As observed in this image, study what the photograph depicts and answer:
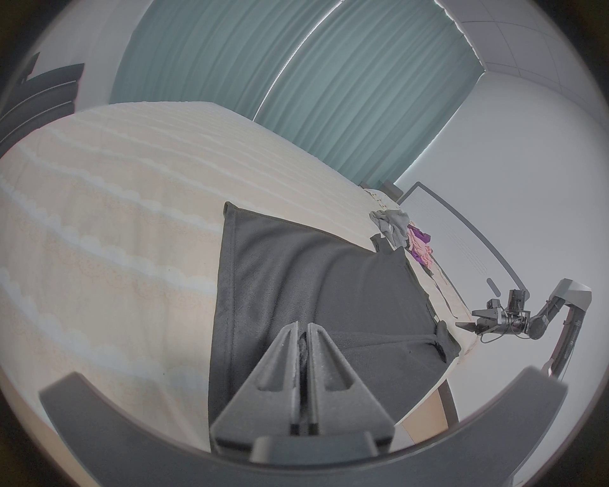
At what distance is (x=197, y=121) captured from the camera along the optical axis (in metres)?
0.407

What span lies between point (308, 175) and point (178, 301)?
598 mm

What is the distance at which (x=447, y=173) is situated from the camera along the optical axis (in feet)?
4.113

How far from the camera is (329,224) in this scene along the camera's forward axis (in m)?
0.380

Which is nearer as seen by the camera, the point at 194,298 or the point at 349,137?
the point at 194,298

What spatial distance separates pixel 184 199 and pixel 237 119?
911mm

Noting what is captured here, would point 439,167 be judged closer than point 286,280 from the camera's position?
No

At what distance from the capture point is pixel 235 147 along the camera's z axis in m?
0.394

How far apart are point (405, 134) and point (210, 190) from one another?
2067mm

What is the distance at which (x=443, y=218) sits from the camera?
1213 millimetres

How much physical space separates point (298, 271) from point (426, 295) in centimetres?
49.5

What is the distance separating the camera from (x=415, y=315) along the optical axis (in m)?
0.318

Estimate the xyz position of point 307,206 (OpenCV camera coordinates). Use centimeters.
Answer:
(0.7, -8.7, 37.9)

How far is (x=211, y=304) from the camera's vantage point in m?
0.125

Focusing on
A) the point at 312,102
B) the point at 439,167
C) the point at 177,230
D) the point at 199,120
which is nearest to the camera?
the point at 177,230

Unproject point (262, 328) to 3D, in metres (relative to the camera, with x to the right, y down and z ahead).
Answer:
(-0.036, 0.074, 0.132)

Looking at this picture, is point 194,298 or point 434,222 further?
point 434,222

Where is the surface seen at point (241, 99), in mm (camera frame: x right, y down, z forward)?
(-536, -1244, 1085)

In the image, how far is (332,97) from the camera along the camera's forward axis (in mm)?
1161

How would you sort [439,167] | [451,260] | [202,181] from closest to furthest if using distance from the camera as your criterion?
[202,181] → [451,260] → [439,167]

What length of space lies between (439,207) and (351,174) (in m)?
0.988

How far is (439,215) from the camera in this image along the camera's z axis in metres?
1.250

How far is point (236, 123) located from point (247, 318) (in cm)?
90.4
